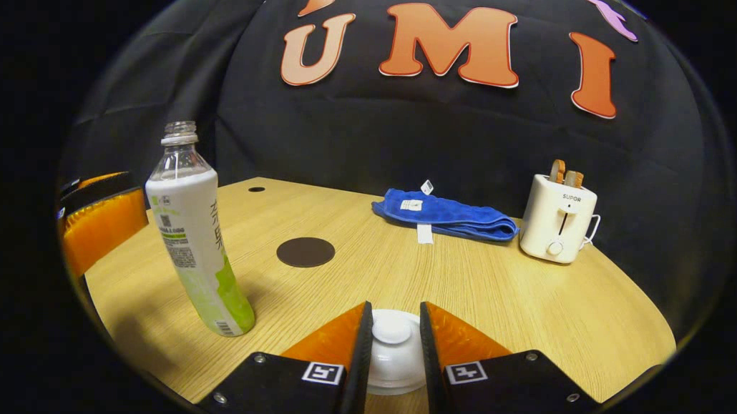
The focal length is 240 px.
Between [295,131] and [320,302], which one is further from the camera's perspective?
[295,131]

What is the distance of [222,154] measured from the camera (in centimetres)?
86.5

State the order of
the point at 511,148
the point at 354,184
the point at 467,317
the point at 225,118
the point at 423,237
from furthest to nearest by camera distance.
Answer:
the point at 225,118 → the point at 354,184 → the point at 511,148 → the point at 423,237 → the point at 467,317

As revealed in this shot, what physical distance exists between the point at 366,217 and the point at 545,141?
0.465 m

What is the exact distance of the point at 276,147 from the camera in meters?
0.718

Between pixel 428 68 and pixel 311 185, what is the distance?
0.520 meters

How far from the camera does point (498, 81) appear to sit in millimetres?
392

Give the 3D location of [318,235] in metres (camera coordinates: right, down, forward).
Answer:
(-0.086, 0.055, 0.385)

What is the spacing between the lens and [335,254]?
1.066ft

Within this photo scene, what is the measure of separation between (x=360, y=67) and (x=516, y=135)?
455 millimetres

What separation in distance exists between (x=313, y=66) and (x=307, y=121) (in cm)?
20.9

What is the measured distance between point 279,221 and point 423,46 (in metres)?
0.582

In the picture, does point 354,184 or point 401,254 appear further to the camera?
point 354,184

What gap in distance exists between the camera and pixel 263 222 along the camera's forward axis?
16.49 inches

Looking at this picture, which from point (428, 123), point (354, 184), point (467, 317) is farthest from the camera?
point (354, 184)

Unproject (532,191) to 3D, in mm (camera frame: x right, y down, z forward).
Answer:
(328, -36, 373)

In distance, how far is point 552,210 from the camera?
11.07 inches

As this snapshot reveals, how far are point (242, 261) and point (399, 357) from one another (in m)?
0.266

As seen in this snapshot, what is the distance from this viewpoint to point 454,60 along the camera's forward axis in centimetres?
41.6

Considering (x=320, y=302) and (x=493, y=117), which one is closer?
(x=320, y=302)

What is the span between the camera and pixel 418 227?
429 mm

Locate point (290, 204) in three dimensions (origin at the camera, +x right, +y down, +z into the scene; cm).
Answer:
(-19.0, -0.8, 53.5)

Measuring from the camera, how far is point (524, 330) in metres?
0.163
